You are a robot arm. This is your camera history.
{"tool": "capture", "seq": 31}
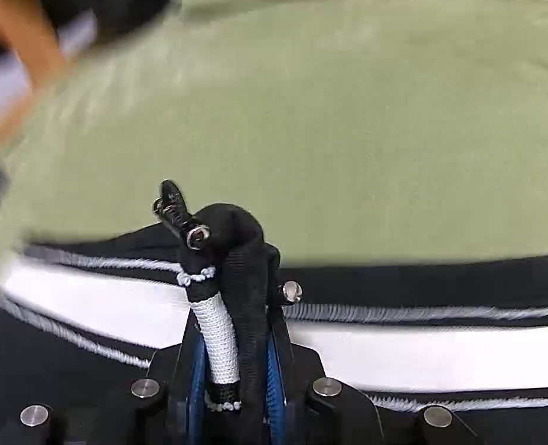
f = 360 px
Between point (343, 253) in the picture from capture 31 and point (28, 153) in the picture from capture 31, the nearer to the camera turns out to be point (343, 253) in the picture from capture 31.
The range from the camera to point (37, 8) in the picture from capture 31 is 573 millimeters.
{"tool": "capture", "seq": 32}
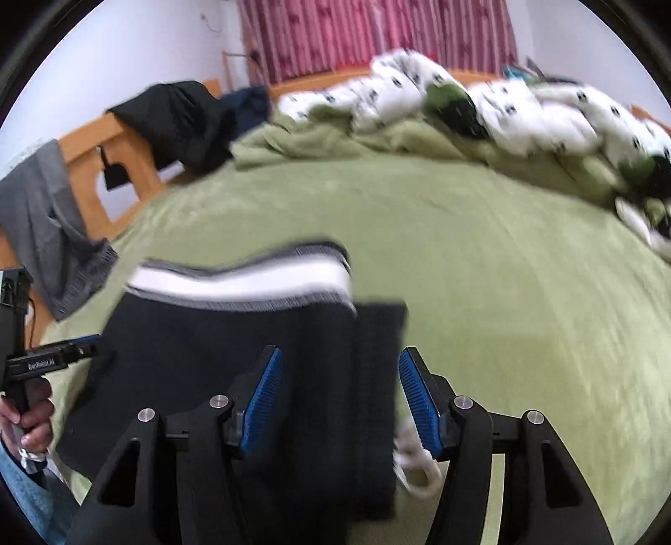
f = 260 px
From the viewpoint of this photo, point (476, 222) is 340 millimeters away.
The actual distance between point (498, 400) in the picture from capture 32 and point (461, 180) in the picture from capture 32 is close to 435 millimeters.
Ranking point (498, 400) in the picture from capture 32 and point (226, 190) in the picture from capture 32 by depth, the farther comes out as point (226, 190) in the picture from capture 32.
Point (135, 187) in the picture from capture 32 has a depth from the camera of 612 millimeters.
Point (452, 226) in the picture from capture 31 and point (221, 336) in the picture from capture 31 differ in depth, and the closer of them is point (221, 336) in the picture from capture 31.
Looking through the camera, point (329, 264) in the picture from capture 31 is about 198 millimeters away.
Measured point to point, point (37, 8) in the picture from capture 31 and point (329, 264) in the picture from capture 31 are 822 millimeters apart.
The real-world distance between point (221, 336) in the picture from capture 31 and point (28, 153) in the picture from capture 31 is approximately 538 millimeters.
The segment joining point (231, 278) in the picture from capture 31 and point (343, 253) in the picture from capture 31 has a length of 114 millimeters.
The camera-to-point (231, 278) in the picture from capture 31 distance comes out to 99 millimeters.
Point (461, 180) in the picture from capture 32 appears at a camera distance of 451 millimeters.
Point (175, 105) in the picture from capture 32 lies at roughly 575 millimeters from the camera.
